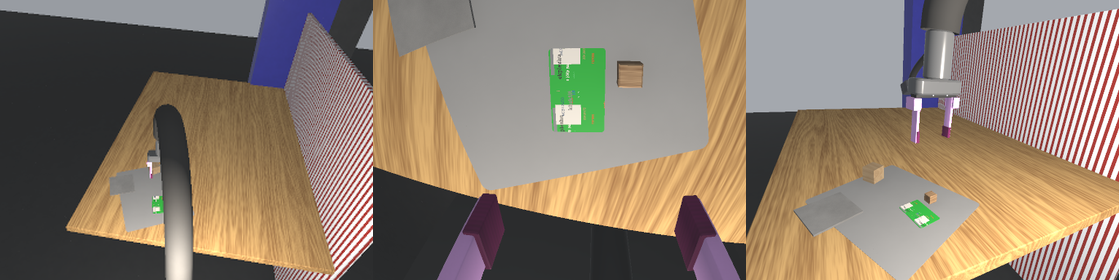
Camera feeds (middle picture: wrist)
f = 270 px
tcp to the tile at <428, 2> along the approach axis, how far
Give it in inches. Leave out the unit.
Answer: 7
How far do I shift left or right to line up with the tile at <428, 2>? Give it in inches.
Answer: left: 7
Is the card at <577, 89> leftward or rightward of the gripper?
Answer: left
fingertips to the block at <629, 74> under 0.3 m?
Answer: Yes.
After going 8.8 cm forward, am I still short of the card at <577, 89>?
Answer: Yes.
